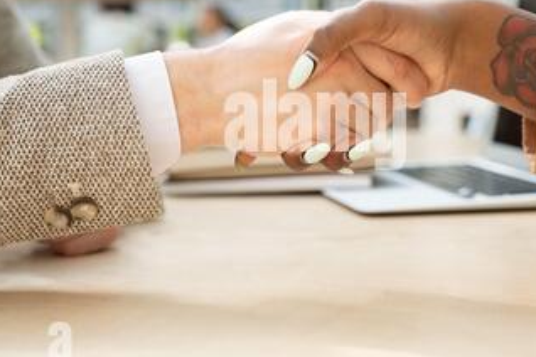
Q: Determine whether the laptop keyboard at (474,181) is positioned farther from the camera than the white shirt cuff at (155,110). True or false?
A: true
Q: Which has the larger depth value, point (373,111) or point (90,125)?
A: point (373,111)
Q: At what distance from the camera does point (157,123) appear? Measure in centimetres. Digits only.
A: 96.4
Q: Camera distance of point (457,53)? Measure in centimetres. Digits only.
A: 102.3
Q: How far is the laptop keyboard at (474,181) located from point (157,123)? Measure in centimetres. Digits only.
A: 43.6
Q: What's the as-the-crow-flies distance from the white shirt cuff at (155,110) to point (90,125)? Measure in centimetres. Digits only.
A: 5.8
